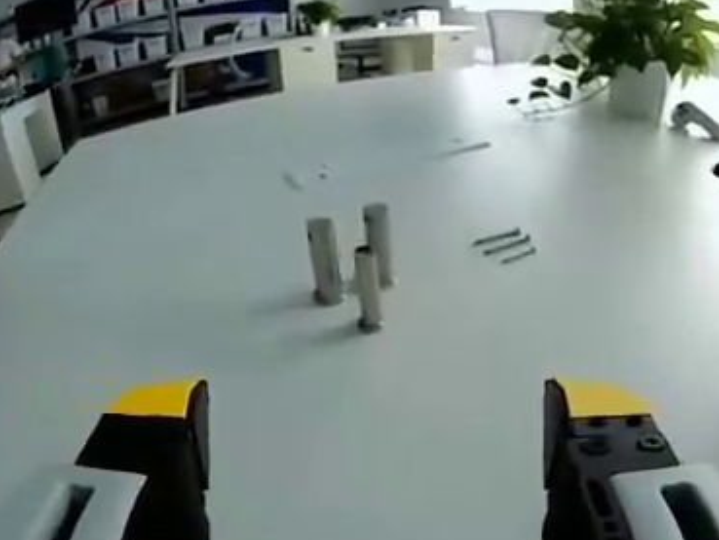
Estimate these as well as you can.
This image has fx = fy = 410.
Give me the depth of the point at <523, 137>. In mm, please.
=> approximately 595 millimeters
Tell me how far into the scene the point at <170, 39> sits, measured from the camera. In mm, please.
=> approximately 4197 millimeters
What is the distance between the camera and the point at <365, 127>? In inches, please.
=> approximately 26.8 inches
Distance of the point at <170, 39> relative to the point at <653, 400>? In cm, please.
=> approximately 556.7 centimeters
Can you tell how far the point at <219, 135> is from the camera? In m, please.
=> approximately 0.718 meters
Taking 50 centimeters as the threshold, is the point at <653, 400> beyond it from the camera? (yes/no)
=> no
